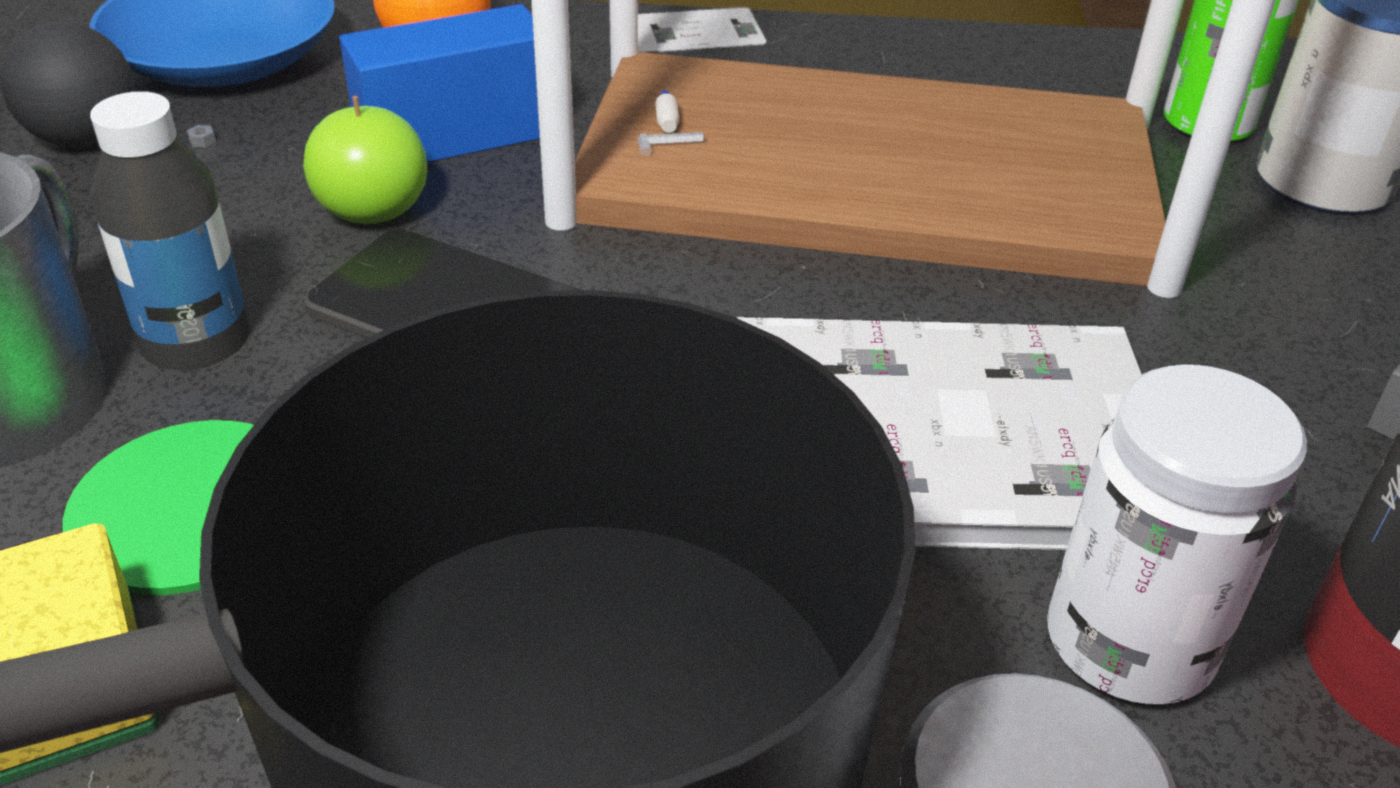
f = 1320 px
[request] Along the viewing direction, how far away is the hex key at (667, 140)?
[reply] ~0.718m
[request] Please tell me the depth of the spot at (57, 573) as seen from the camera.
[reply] ~0.448m
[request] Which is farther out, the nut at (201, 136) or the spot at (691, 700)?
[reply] The nut at (201, 136)
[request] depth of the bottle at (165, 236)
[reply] ~0.548m
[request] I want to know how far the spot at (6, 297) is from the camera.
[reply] ~0.506m
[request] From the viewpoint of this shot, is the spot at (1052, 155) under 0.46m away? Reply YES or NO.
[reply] NO
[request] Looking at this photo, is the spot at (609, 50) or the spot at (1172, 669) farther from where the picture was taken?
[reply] The spot at (609, 50)
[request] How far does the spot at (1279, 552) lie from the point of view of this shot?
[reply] ~0.524m
